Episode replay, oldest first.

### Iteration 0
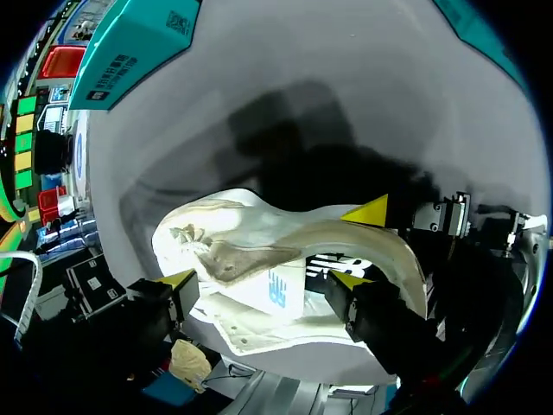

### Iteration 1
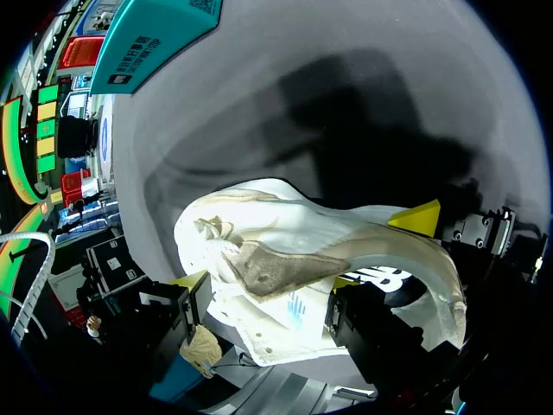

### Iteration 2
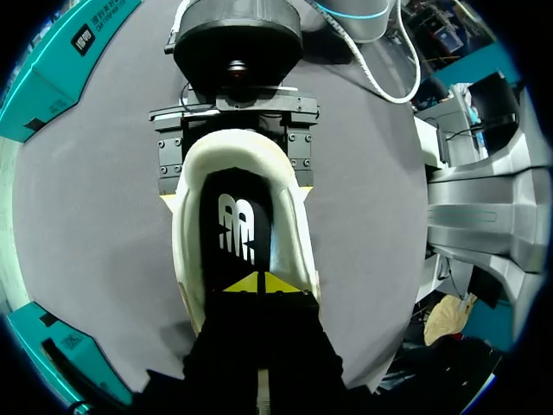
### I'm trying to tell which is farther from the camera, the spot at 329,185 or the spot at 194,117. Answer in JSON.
{"value": "spot at 329,185"}

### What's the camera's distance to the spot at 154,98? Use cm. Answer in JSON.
{"value_cm": 16.4}

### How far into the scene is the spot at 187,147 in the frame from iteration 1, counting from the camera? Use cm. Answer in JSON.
{"value_cm": 23.8}

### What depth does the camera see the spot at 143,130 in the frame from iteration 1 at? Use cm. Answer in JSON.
{"value_cm": 31.1}

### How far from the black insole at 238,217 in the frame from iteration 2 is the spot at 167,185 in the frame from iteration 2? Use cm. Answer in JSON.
{"value_cm": 6.2}

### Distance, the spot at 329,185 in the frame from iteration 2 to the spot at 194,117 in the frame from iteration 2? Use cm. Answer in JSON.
{"value_cm": 15.9}

